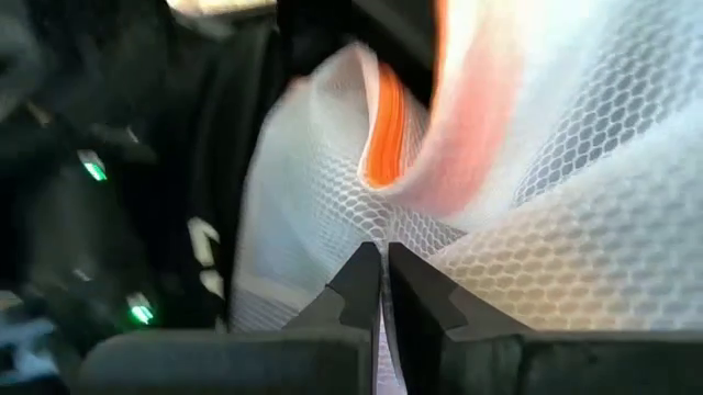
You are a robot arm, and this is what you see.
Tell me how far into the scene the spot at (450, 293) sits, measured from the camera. roughly 2.8 inches
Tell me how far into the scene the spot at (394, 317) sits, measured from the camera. roughly 3.5 inches
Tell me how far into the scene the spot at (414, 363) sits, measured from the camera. roughly 2.9 inches
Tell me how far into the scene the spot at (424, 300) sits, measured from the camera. roughly 2.7 inches
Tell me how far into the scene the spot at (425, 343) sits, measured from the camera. roughly 2.7 inches
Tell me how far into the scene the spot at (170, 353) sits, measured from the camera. roughly 1.3 inches
